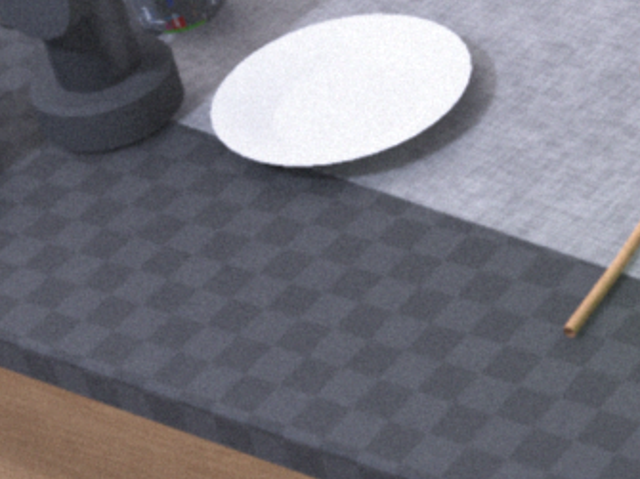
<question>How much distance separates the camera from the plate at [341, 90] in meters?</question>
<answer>1.35</answer>
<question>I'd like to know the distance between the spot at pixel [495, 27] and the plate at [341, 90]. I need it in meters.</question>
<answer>0.11</answer>
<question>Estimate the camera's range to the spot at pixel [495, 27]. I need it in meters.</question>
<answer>1.38</answer>
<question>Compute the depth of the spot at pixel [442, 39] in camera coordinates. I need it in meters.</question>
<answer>1.35</answer>
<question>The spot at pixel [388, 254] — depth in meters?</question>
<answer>1.21</answer>
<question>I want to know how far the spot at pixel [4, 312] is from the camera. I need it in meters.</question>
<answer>1.26</answer>
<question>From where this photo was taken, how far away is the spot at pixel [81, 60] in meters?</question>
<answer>1.35</answer>
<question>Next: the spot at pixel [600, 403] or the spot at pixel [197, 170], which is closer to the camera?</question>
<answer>spot at pixel [600, 403]</answer>
